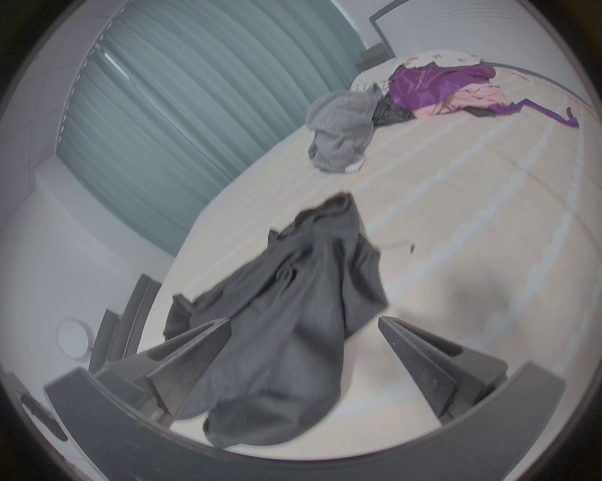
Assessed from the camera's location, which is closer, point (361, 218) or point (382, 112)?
point (361, 218)

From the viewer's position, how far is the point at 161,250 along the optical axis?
6.337 feet

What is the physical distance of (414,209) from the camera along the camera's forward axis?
155 mm

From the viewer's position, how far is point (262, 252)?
261 millimetres

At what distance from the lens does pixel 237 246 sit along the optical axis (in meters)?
0.362

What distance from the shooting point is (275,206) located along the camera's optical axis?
0.365m

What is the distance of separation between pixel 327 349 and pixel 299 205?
0.793ft

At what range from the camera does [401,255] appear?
0.138 metres

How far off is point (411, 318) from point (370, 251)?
2.85 inches

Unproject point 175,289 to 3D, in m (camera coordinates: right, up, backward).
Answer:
(-0.479, -0.185, -0.510)

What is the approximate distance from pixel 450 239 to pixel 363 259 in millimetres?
86

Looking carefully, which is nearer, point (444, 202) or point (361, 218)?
point (444, 202)

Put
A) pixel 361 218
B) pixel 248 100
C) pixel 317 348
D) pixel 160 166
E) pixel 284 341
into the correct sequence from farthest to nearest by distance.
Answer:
pixel 160 166 → pixel 248 100 → pixel 361 218 → pixel 284 341 → pixel 317 348

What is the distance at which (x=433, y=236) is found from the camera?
127mm

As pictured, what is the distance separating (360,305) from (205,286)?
0.356 meters

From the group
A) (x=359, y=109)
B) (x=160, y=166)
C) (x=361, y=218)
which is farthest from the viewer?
(x=160, y=166)

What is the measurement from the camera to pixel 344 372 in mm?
107

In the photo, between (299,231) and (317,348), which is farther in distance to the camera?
(299,231)

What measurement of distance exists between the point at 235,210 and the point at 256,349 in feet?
1.605

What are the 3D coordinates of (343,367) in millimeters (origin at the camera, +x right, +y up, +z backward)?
(36, -104, -110)

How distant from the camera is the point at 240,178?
102.0 cm

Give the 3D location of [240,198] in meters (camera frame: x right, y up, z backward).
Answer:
(-0.246, 0.176, -0.632)

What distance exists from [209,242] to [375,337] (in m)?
0.574
